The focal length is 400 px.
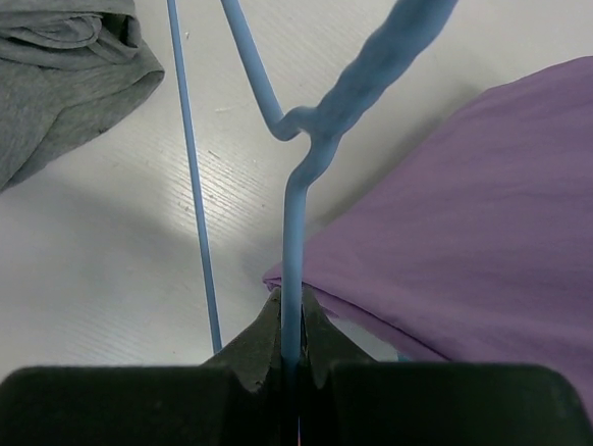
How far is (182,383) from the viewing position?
0.033 meters

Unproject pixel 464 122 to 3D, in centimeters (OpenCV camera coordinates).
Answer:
(12.7, -7.6, 30.6)

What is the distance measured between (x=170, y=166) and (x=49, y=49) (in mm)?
100

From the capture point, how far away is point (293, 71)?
30.5cm

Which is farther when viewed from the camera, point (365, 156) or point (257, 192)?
point (365, 156)

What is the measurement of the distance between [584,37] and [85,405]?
0.523 metres

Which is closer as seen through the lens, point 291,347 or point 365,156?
point 291,347

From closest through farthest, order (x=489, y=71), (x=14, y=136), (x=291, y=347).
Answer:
1. (x=291, y=347)
2. (x=14, y=136)
3. (x=489, y=71)

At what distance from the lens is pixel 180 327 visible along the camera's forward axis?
11.47 inches

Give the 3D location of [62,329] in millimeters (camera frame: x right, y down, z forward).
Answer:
(-158, 71, 265)

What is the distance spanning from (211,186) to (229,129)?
44 mm

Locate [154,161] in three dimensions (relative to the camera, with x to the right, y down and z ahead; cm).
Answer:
(-9.8, -4.2, 27.6)

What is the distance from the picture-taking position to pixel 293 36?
303 millimetres

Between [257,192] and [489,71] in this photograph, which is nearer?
[257,192]

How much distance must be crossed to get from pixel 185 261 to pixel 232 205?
0.174ft

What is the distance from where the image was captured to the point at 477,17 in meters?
0.358

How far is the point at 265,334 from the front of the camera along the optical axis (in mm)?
96

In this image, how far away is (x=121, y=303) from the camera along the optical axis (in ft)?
0.906

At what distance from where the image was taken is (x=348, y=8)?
31.6 cm

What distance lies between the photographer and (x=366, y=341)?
1.133 ft

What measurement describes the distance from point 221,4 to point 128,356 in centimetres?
25.7

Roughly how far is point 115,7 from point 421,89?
0.240m

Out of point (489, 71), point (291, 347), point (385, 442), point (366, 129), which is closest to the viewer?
point (385, 442)
